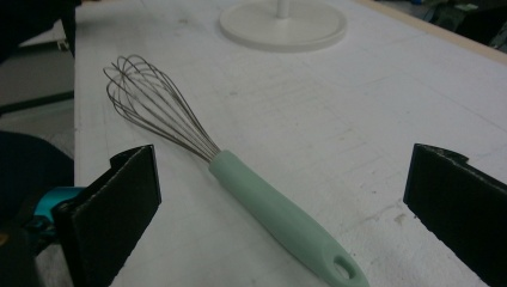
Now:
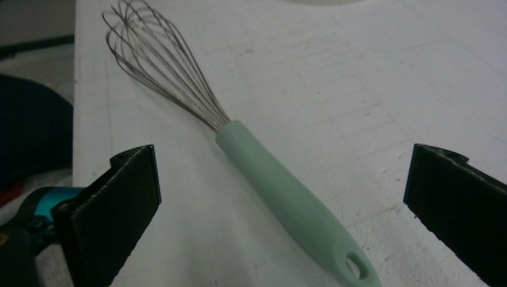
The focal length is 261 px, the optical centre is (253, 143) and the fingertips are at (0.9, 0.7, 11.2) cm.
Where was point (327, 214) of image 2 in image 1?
[313, 223]
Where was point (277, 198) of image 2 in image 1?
[268, 214]
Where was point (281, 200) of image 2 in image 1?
[271, 215]
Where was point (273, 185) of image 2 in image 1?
[263, 203]
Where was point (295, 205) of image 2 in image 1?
[285, 217]
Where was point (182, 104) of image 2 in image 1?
[177, 141]
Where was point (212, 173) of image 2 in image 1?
[207, 200]
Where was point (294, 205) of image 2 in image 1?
[283, 218]
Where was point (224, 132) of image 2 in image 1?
[216, 160]
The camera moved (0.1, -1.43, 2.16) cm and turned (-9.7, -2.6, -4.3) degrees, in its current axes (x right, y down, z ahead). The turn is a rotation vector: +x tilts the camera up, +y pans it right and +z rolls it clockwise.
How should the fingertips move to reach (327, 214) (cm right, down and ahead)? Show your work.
Same point in image 1: (313, 223)
Lens distortion: small
With the camera's turn undone = (313, 223) rotated by (9.7, 2.6, 4.3) degrees = (319, 182)
Parallax in y = 182 - 214 = -32 px
Pixels from centre = 182 - 143 = 39 px
Depth = (focal length * move down - pixels from centre * move ahead) / parallax = (261 * (-1.43) - 39 * 2.16) / (-32) = (-373.23 - 84.24) / (-32) = -457.47 / (-32) = 14.3 cm
Right of the camera = (x - centre x) * depth / focal length = (327 - 253) * 14.3 / 261 = 4.1 cm
Down from the camera = (y - centre y) * depth / focal length = (214 - 143) * 14.3 / 261 = 3.9 cm
From the fingertips = (right, down, depth) - fingertips = (4.1, 3.9, 14.3) - (0.9, 0.7, 11.2) = (3.2, 3.2, 3.1) cm
Between the fingers? no
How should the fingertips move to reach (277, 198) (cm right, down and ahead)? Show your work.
Same point in image 1: (268, 214)
Lens distortion: small
With the camera's turn undone = (268, 214) rotated by (9.7, 2.6, 4.3) degrees = (276, 170)
Parallax in y = 170 - 198 = -28 px
Pixels from centre = 170 - 143 = 27 px
Depth = (focal length * move down - pixels from centre * move ahead) / parallax = (261 * (-1.43) - 27 * 2.16) / (-28) = (-373.23 - 58.32) / (-28) = -431.55 / (-28) = 15.4 cm
Right of the camera = (x - centre x) * depth / focal length = (277 - 253) * 15.4 / 261 = 1.4 cm
Down from the camera = (y - centre y) * depth / focal length = (198 - 143) * 15.4 / 261 = 3.2 cm
From the fingertips = (right, down, depth) - fingertips = (1.4, 3.2, 15.4) - (0.9, 0.7, 11.2) = (0.5, 2.5, 4.2) cm
Between the fingers? no
